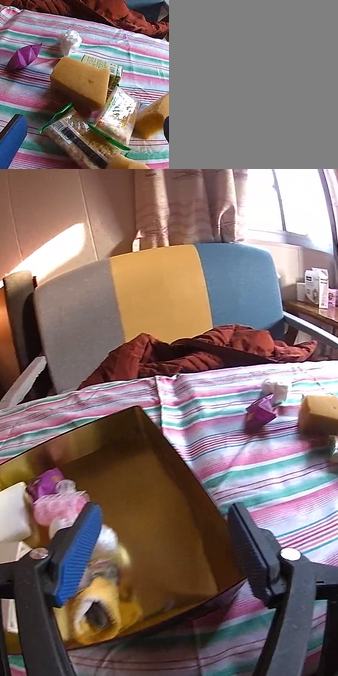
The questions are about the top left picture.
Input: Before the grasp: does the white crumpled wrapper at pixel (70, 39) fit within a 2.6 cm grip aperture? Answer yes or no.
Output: No.
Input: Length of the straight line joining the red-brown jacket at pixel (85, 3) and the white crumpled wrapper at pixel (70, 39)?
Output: The straight-line distance between the red-brown jacket at pixel (85, 3) and the white crumpled wrapper at pixel (70, 39) is 27.4 cm.
